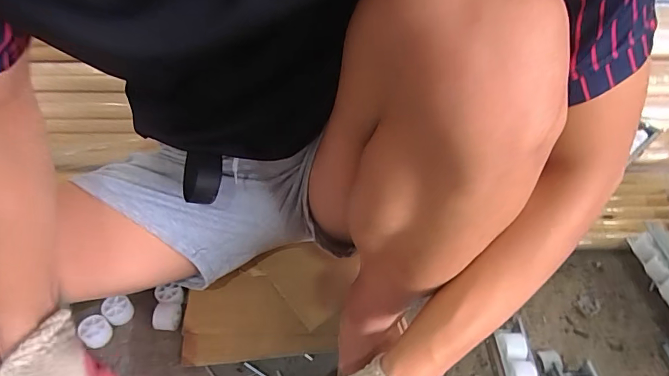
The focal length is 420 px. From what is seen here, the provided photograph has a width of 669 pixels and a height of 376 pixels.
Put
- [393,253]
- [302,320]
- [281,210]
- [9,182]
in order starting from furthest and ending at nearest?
[302,320]
[281,210]
[9,182]
[393,253]

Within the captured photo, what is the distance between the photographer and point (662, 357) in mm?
561

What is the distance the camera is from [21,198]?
37.4 centimetres

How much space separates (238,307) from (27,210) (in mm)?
295

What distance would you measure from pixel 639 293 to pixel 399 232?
0.551m

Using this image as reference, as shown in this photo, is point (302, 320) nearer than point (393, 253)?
No

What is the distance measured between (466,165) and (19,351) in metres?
0.352

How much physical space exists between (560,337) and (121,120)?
841 millimetres

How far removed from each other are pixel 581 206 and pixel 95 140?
0.785 meters

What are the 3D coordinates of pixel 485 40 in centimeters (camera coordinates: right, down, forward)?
(7.0, -6.8, 19.3)

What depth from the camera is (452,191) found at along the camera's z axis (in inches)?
9.60

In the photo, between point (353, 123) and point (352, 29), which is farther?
point (353, 123)

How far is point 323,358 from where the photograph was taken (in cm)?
54.1

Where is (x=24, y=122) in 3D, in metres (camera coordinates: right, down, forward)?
(-0.292, -0.061, 0.392)

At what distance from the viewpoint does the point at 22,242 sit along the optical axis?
36.0 centimetres

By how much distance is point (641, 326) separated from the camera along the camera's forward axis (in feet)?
1.949

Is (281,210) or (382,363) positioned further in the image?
(281,210)

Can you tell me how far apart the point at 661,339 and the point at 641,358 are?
4.8 centimetres

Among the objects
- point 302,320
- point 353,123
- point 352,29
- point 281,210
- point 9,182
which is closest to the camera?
point 352,29

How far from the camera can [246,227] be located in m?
0.508

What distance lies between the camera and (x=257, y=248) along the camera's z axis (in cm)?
53.6

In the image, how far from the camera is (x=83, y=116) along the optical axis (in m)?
0.772

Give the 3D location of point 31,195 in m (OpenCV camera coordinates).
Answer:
(-0.279, 0.007, 0.383)
